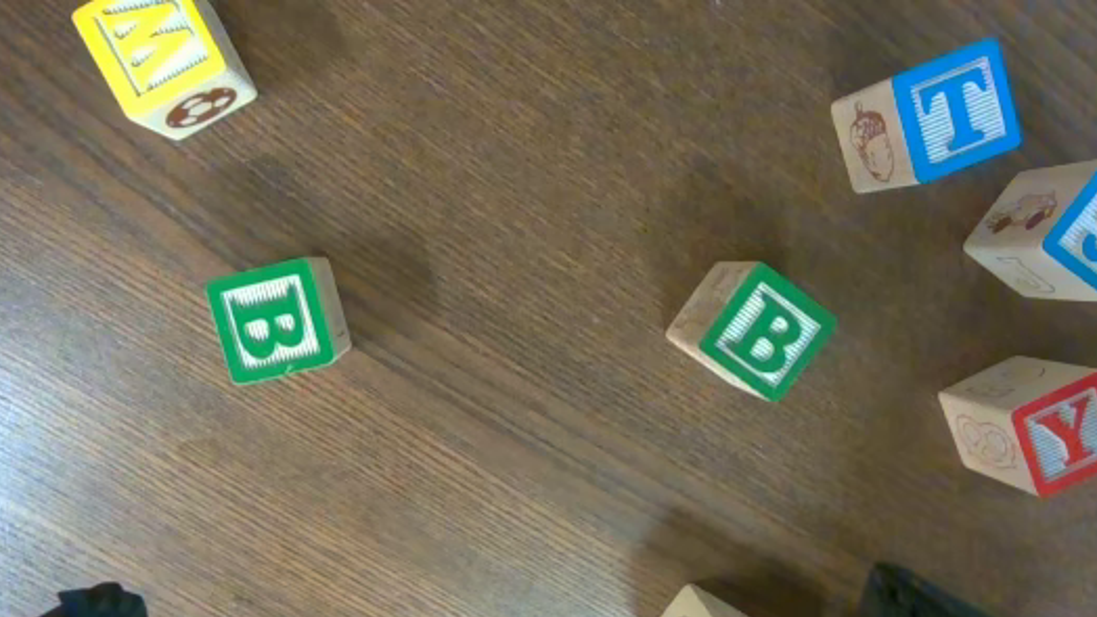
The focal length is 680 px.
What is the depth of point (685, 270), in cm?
21.8
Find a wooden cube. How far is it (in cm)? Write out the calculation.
Location: (1031, 410)
Opposite edges: (1011, 358), (1063, 489)
Apparent span = √((1063 - 1011)² + (489 - 358)²) = 141 px
Physical span ≈ 4.4 cm
Distance from the camera = focal length × physical span / apparent span = 680 × 4.4 / 141 = 21.2 cm
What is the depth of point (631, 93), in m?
0.209
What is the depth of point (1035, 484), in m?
0.202
